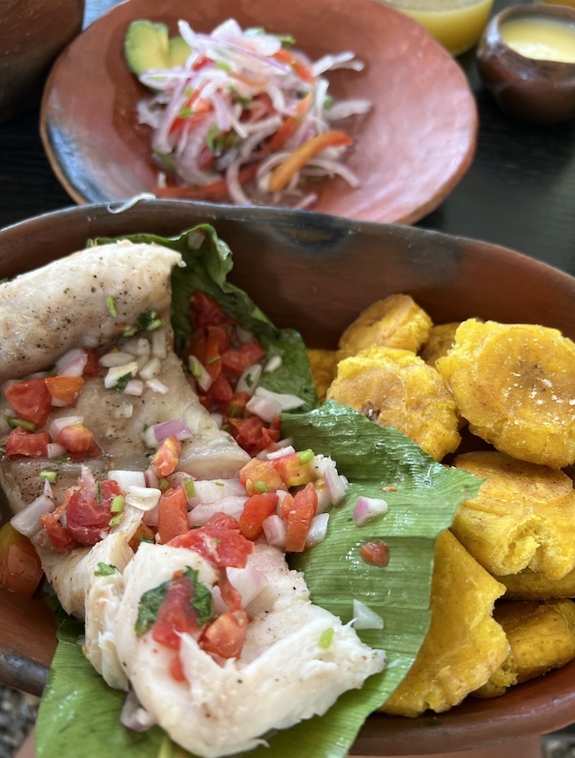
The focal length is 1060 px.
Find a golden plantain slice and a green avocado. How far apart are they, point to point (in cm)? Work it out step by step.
Golden plantain slice: pixel (454, 636), depth ≈ 39.1 cm
Green avocado: pixel (152, 47), depth ≈ 68.9 cm
Difference across the image ≈ 34.6 cm
Depth difference = 68.9 - 39.1 = 29.8 cm
Straight-line distance = sqrt(difference across the image^2 + depth difference^2) = sqrt(34.6^2 + 29.8^2) = 45.7 cm
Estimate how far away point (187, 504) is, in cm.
42.4
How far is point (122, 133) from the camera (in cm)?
66.8
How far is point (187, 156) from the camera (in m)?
0.670
